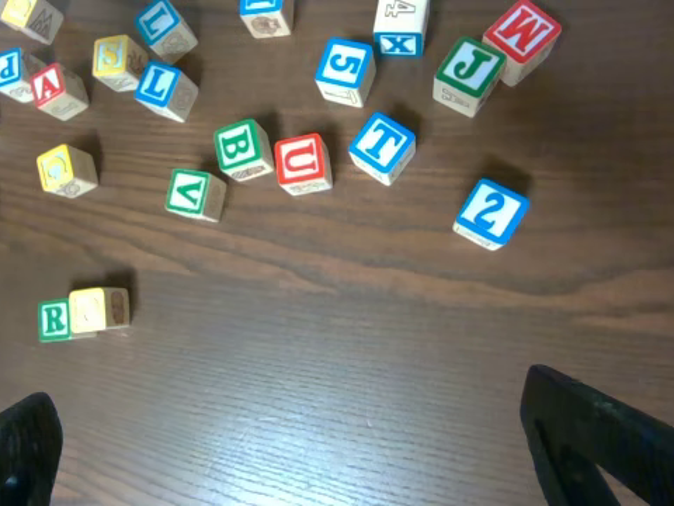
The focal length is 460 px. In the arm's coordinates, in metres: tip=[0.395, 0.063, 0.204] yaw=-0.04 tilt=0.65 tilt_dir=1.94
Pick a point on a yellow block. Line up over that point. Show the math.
Yellow block: pixel (113, 47)
Spot straight below the gripper: (369, 355)
Error right in the image ≈ -0.182 m
Error up in the image ≈ 0.226 m
Image right, in the arm's axes = (cos(yaw), sin(yaw)) = (cos(-0.04), sin(-0.04)) = (0.999, -0.040)
Image up, in the arm's axes = (-sin(yaw), cos(yaw)) = (0.040, 0.999)
Move = error right · image right + error up · image up = -0.182 · (0.999, -0.040) + 0.226 · (0.040, 0.999) = (-0.173, 0.233) m
Goal = tip + move = (0.395, 0.063) + (-0.173, 0.233) = (0.222, 0.296) m
Distance to move = √((-0.173)² + 0.233²) = 0.290 m
Lined up before moving (within 0.02 m)? 0.290 ≥ 0.02, so no
